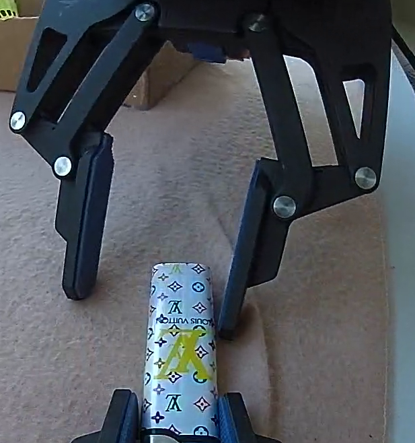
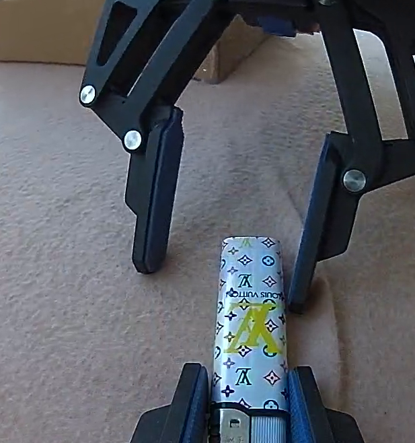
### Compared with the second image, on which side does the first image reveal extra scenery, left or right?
right

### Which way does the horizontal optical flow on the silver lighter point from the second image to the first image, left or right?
left

